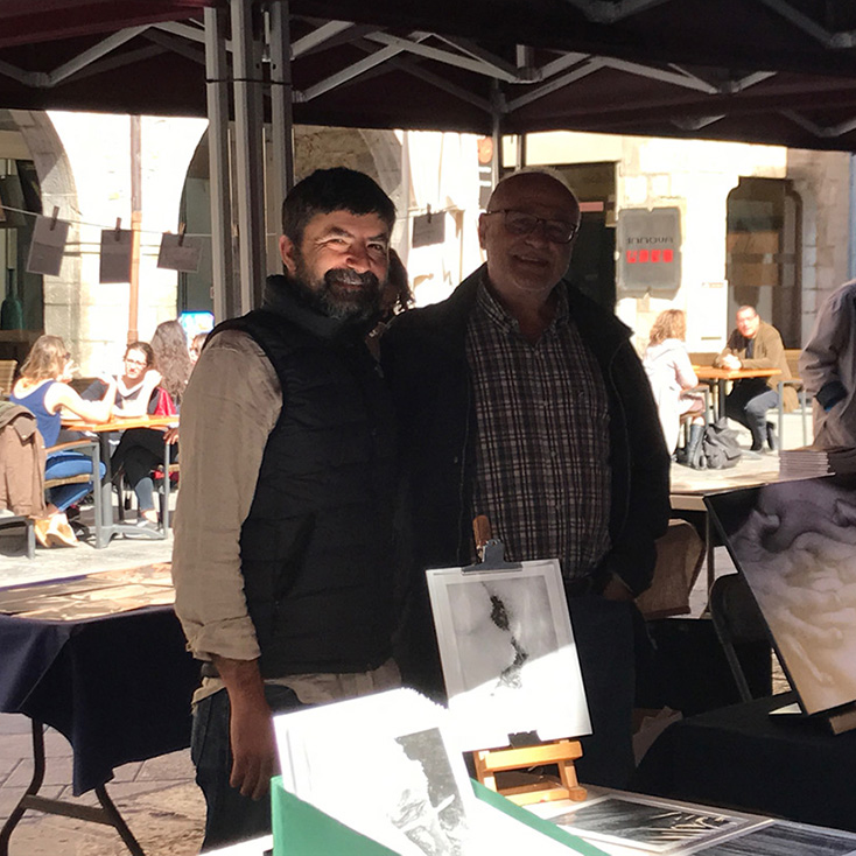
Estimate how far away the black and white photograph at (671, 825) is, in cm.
149.6
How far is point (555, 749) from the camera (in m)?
1.485
